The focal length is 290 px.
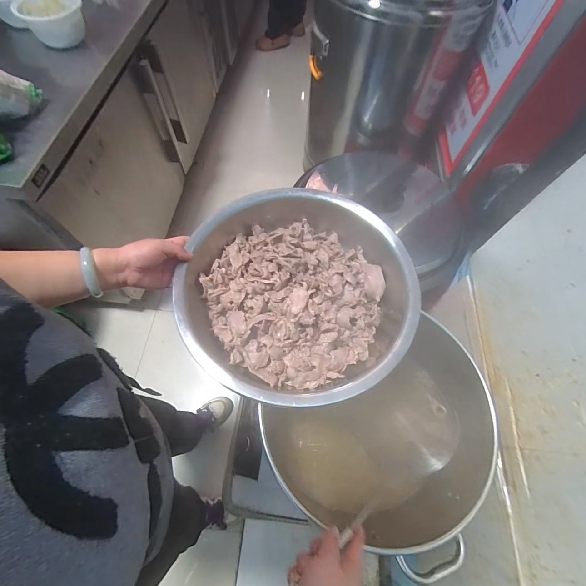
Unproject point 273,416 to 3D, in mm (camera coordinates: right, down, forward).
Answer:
(-45, 279, 652)

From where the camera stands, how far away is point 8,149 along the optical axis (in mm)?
725

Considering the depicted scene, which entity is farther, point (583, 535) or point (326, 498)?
point (326, 498)

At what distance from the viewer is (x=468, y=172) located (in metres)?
0.775

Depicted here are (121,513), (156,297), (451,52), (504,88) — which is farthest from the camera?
(156,297)

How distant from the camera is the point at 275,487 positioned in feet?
2.603

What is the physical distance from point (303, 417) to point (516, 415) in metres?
0.399

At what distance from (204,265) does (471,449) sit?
1.913 feet

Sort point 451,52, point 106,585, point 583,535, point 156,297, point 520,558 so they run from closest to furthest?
1. point 106,585
2. point 583,535
3. point 520,558
4. point 451,52
5. point 156,297

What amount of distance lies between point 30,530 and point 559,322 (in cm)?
62.1

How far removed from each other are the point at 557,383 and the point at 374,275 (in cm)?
31.3

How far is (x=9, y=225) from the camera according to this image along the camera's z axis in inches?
31.95

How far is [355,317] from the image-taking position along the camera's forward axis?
469 millimetres

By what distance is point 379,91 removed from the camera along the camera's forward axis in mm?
797

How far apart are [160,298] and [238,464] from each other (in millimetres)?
948

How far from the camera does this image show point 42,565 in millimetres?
152

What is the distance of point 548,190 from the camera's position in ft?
1.569

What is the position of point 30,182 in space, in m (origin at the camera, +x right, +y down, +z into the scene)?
(-0.663, -0.279, 0.729)

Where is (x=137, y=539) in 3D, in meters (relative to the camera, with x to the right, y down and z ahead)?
(-0.113, 0.179, 0.210)

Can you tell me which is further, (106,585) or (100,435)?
(100,435)

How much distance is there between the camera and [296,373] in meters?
0.440

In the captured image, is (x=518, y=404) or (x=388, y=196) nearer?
(x=518, y=404)

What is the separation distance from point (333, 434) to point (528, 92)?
2.647 ft
